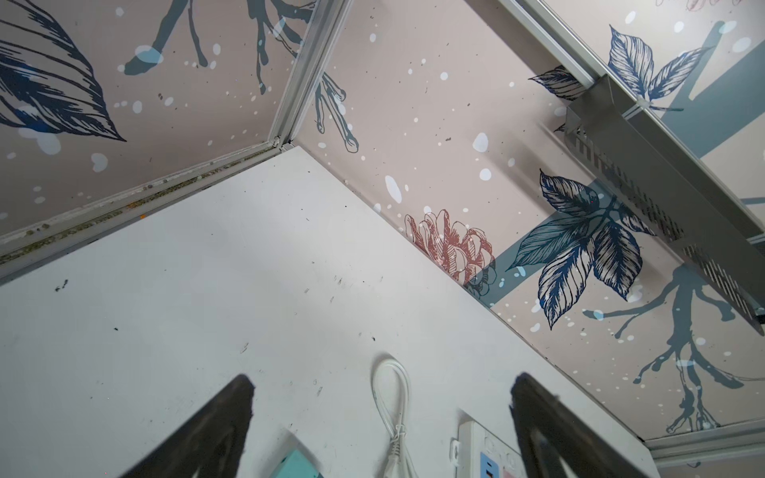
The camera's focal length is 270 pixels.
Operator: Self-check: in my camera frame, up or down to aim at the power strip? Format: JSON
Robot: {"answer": "down"}
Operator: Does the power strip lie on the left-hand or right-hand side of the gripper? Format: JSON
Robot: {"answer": "right"}
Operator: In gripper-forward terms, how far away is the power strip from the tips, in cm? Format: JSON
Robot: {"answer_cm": 13.1}
